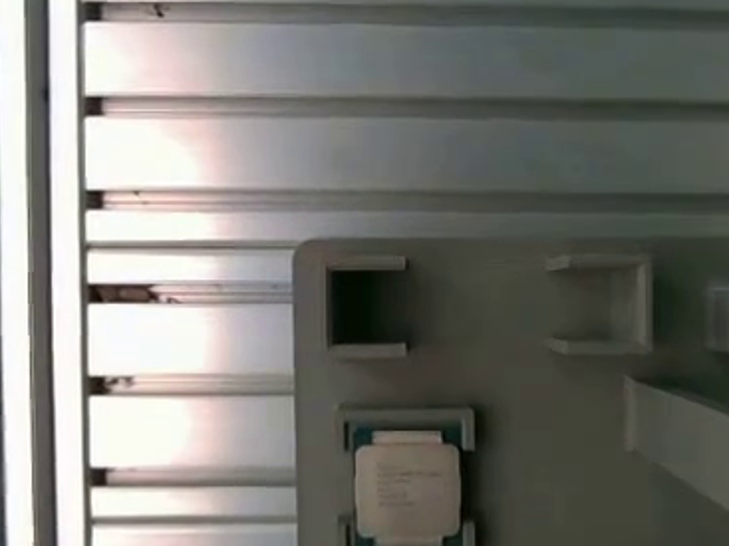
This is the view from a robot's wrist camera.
In this image, the depth of the cpu at pixel (408,489) is roughly 31.5 centimeters.
The z-distance from the camera to the spot at (432,535) is 31.5 centimeters.
The scene depth at the spot at (443,396) is 32.9 centimeters.
